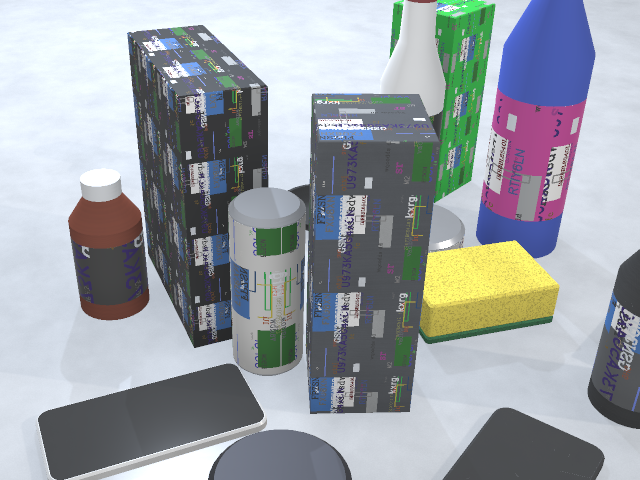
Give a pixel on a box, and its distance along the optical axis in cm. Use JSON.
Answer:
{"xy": [195, 164], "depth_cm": 55.3}

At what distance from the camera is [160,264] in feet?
2.283

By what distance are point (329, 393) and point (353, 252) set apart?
0.115 meters

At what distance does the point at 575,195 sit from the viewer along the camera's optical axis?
867 millimetres

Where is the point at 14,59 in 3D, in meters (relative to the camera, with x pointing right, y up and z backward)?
(-0.441, 0.260, -1.180)

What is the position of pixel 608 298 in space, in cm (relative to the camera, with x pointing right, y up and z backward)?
(24.9, -5.0, -70.5)

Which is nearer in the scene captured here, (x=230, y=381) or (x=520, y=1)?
(x=230, y=381)

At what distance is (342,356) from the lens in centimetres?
54.7

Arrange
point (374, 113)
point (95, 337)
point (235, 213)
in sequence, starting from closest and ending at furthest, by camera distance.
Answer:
1. point (374, 113)
2. point (235, 213)
3. point (95, 337)

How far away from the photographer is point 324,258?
50.6cm

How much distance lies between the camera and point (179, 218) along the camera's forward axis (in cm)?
59.0

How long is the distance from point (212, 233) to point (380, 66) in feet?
2.236

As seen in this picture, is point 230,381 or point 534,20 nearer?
point 230,381

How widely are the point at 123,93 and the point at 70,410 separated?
2.010 feet

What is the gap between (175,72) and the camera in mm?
562

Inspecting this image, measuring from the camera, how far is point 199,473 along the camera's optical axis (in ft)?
1.719

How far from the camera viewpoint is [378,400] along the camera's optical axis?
0.569 metres

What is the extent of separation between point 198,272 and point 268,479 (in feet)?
0.583
